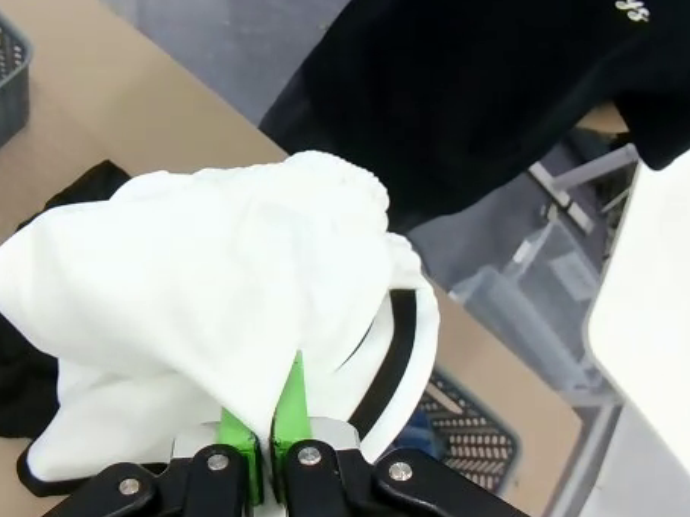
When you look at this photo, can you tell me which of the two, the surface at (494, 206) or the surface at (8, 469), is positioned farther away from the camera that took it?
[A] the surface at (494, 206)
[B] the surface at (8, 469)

A

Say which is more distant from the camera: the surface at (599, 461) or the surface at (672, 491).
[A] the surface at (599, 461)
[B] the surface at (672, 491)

A

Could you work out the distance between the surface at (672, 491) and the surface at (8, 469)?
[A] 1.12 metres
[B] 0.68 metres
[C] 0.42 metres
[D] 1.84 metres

D

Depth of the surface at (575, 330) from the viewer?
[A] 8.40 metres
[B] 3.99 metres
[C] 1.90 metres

C

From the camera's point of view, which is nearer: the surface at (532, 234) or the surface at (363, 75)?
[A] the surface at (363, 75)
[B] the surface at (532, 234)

A

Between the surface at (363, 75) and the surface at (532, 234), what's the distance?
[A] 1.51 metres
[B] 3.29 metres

A

